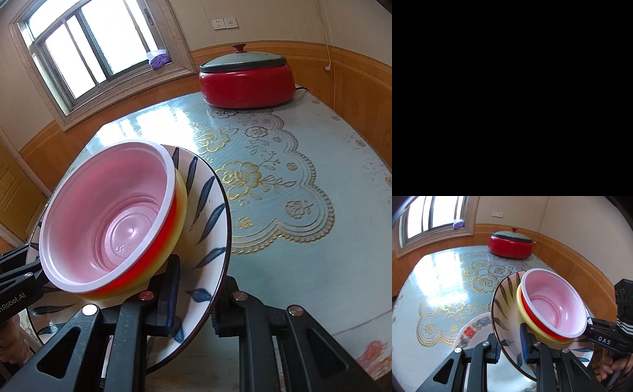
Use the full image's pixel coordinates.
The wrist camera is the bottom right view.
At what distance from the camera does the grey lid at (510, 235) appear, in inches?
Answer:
Looks like 18.5 in.
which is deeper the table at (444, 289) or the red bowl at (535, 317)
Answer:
My answer is the table.
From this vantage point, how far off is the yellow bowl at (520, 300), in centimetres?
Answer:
Around 10.7 cm.
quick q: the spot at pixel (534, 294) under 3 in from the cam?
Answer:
no
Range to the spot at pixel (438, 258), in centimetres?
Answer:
The depth is 42.9 cm.
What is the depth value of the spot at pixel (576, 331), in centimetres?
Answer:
The camera is 9.5 cm from the spot at pixel (576, 331).
